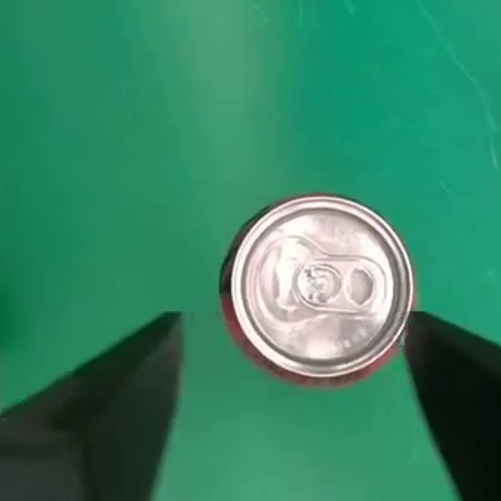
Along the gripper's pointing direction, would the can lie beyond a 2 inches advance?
No
